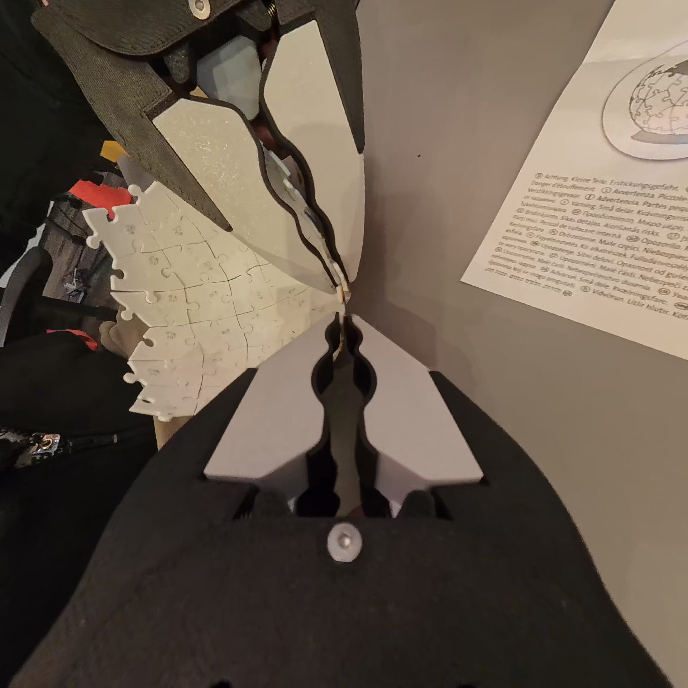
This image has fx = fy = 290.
From the camera, how far is the spot at [205, 388], in centimetres?
Answer:
16.9 cm
Please tell me the depth of the spot at [245, 264] as seen from the camera. In centimetres, please.
Answer:
18.2 cm
Estimate how far from the lens the spot at [419, 234] is. In centimetres, please.
Answer:
15.8 cm
